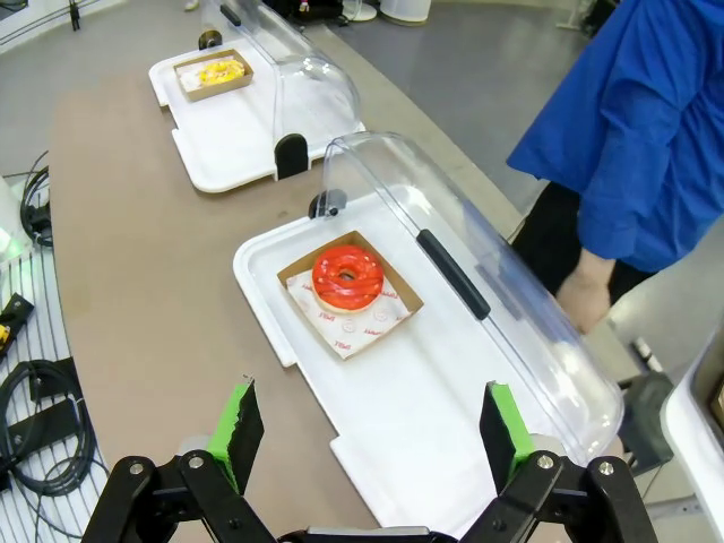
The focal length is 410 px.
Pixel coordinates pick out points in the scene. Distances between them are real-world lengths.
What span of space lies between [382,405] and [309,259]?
0.206 meters

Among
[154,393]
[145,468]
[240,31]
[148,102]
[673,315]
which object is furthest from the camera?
[673,315]

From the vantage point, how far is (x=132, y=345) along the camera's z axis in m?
0.462

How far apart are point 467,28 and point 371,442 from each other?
3.567m

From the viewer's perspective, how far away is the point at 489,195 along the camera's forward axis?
1924 mm

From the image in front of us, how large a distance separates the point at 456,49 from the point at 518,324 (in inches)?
119.89

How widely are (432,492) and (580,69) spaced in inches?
24.56

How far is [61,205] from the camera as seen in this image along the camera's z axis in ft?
1.820

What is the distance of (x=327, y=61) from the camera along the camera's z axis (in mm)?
544

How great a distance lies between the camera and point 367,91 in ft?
7.367

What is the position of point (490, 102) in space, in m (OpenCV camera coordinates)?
(0.832, -1.155, 2.417)

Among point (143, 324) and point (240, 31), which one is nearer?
point (143, 324)

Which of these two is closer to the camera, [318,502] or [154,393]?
[318,502]

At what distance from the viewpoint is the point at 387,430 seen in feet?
1.454

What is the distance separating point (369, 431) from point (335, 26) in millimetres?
3074

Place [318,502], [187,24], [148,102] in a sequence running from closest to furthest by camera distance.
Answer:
[318,502] → [148,102] → [187,24]

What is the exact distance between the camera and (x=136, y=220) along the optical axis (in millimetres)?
557

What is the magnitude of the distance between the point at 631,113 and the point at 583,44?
4.235 meters

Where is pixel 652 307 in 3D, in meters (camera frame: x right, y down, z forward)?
(1.524, 0.144, 1.782)

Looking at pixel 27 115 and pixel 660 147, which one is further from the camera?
pixel 27 115

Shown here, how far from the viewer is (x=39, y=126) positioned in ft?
5.813

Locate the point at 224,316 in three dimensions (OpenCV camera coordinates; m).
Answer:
(-0.176, 0.046, 0.501)

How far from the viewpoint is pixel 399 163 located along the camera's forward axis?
41.7 centimetres
